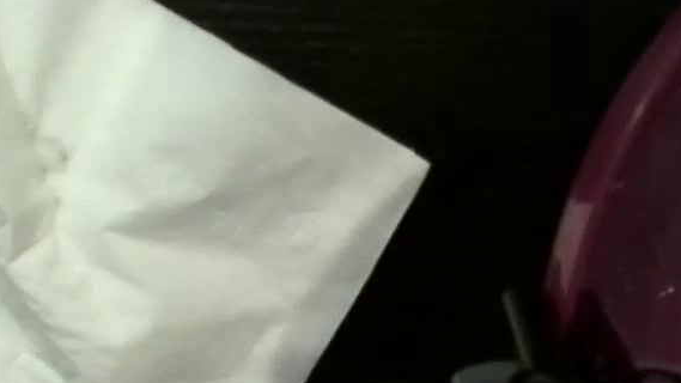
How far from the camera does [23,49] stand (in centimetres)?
22.1

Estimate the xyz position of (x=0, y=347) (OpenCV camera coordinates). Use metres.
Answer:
(-0.087, 0.041, 0.228)

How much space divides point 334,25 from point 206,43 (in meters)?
0.043

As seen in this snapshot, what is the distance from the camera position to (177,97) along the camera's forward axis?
22.6 centimetres

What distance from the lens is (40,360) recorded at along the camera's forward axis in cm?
23.2

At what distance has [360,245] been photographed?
252 mm

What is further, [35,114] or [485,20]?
[485,20]

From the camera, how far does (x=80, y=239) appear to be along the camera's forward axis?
22.8 centimetres

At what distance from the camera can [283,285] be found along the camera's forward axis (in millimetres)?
250

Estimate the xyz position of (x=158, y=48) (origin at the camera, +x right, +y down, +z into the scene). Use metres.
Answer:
(-0.046, -0.036, 0.231)

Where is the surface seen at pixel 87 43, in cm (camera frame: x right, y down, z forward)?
(-6.4, -3.7, 22.9)

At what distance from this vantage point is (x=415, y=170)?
0.826ft

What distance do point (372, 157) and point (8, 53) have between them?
9.6 cm

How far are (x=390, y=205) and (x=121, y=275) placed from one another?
0.077 m

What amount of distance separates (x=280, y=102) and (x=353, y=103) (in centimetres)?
3.7

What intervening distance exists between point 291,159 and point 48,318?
7.4 centimetres

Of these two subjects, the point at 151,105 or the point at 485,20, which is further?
the point at 485,20

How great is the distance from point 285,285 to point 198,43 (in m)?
0.071

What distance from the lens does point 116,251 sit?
229mm

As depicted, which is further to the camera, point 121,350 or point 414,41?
point 414,41

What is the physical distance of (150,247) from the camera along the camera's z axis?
0.232 metres
